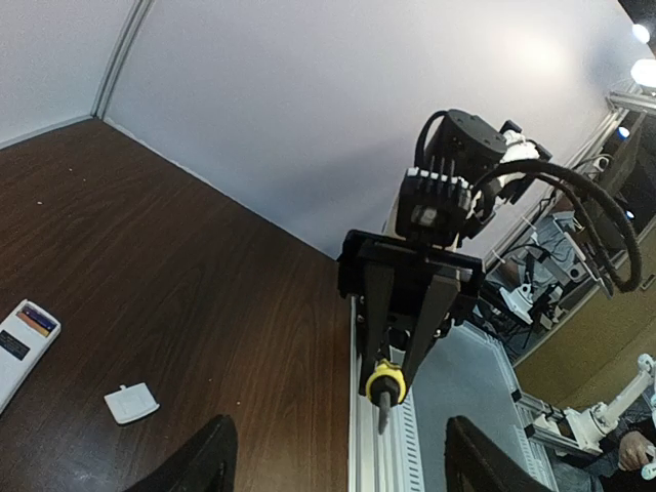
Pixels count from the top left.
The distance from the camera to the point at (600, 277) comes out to 58 cm.
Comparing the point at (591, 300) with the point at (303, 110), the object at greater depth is the point at (591, 300).
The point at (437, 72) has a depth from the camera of 61 cm.
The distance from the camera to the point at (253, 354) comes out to 43 cm.
